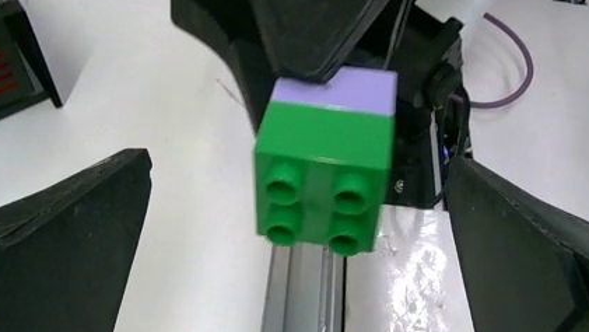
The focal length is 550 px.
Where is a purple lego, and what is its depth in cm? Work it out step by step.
Pixel: (360, 90)
Endpoints: (277, 80), (395, 94)
Apparent size = √((395 − 277)² + (94 − 80)²) = 119 px
True size ≈ 3.2 cm
Distance from the camera = focal length × true size / apparent size = 550 × 3.2 / 119 = 14.8 cm
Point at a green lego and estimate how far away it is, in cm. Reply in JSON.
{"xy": [322, 157], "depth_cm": 12.7}
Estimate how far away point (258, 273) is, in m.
0.467
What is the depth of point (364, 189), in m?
0.127
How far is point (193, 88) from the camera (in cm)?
59.1
